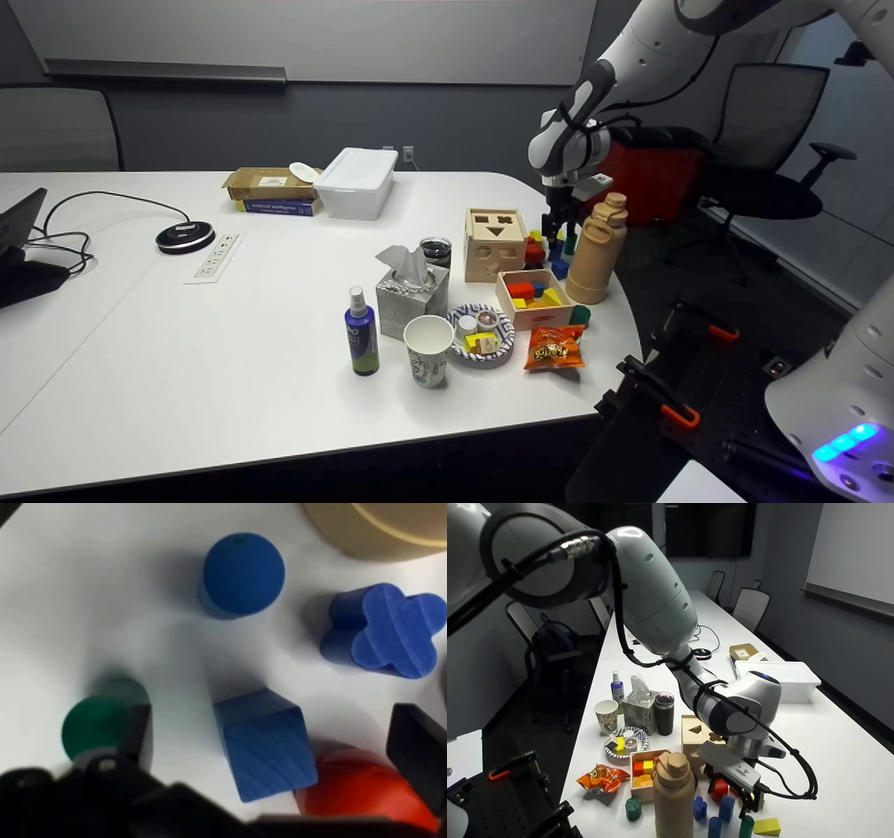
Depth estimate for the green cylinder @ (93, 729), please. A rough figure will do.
159 mm
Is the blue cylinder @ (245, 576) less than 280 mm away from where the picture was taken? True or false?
true
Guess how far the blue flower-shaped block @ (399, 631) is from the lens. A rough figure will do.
186 mm
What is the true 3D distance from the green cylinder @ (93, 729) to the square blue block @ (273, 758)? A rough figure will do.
67 mm
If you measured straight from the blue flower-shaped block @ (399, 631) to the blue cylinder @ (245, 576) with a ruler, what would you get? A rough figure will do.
72 mm
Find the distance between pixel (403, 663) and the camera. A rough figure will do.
187 mm
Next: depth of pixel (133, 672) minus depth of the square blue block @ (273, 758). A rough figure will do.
51 mm
